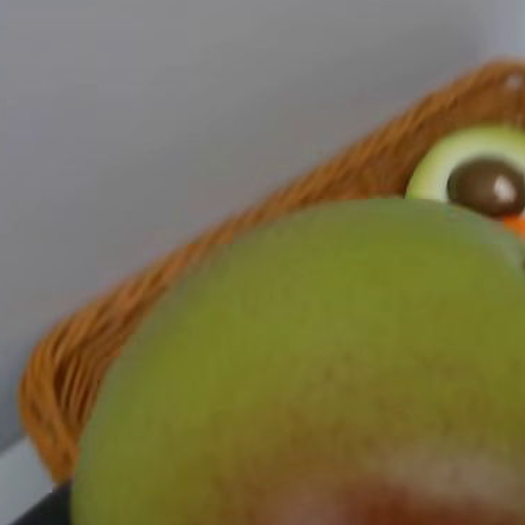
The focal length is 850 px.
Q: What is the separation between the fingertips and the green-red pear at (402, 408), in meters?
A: about 0.051m
